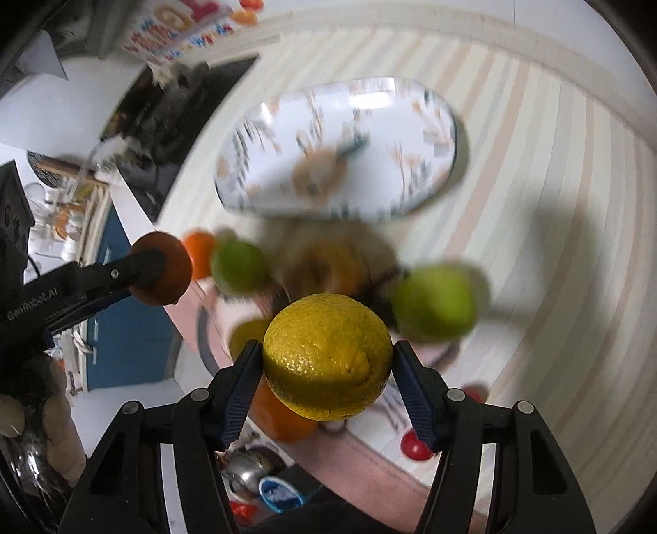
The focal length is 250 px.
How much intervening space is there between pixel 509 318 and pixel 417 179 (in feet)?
0.446

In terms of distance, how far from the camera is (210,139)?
354 mm

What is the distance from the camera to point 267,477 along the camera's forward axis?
0.863 metres

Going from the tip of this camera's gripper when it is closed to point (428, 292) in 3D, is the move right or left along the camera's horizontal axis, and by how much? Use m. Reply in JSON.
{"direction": "right", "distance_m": 0.062}

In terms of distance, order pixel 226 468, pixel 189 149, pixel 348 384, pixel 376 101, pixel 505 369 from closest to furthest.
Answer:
pixel 348 384
pixel 505 369
pixel 376 101
pixel 189 149
pixel 226 468

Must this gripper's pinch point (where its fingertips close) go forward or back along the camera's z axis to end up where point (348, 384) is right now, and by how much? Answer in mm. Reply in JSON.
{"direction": "back", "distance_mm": 36}

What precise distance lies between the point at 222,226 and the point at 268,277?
0.352 ft

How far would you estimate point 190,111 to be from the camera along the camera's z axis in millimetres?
388

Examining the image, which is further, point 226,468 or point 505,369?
point 226,468

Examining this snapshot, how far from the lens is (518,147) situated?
161mm

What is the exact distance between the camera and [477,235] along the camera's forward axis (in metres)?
0.177

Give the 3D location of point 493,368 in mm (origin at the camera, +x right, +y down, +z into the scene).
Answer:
(132, 70, 160)

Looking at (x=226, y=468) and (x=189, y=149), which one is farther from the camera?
(x=226, y=468)

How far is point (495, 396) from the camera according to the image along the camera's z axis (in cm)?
15.5

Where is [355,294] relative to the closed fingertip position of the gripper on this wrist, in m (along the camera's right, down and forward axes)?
(0.018, -0.026, 0.043)

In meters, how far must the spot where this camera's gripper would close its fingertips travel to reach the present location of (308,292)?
0.058

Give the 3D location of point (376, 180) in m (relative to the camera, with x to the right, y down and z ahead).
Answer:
(0.044, -0.087, 0.211)

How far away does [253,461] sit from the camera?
1000 mm

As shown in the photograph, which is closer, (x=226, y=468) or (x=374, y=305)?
(x=374, y=305)

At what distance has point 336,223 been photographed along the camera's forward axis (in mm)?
233

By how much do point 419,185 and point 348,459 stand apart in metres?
0.256

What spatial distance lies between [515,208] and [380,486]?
282mm

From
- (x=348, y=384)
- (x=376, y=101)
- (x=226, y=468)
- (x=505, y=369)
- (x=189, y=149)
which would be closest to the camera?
(x=348, y=384)

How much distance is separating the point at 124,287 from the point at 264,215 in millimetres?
183

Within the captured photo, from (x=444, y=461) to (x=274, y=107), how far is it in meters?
0.355

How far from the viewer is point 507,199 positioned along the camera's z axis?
0.166 m

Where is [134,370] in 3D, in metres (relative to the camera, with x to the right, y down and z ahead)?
(-1.254, 0.593, 1.230)
